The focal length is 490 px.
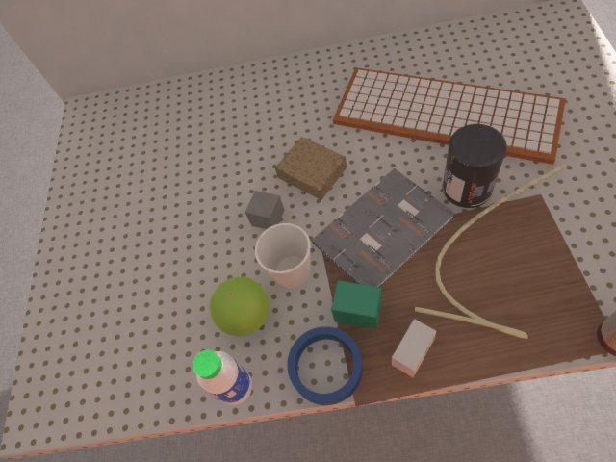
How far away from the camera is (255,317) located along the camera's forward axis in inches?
24.97

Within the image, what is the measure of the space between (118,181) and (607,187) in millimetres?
787

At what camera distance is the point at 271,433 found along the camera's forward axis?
4.880ft

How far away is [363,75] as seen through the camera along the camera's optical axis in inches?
34.37

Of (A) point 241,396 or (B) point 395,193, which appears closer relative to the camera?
(A) point 241,396

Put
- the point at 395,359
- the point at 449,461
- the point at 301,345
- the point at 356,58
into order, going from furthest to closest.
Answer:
1. the point at 449,461
2. the point at 356,58
3. the point at 301,345
4. the point at 395,359

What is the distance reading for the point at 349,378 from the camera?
60.7cm

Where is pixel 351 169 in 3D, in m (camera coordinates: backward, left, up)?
(-0.795, -0.072, 0.100)

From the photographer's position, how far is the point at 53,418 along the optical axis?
662 mm

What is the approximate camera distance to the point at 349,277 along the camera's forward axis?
2.298ft

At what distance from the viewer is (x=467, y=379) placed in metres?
0.610

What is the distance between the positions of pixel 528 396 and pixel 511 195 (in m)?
0.961

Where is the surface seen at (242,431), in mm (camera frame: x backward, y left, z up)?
(-1503, 204, -621)

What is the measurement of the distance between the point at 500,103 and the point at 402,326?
413 mm

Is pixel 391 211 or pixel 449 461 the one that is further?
pixel 449 461

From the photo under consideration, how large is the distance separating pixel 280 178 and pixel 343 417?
37.60 inches

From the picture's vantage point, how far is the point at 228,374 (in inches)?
22.18

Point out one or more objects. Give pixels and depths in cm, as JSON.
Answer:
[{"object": "can", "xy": [473, 165], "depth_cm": 63.9}, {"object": "keyboard", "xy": [450, 111], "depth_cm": 80.4}]
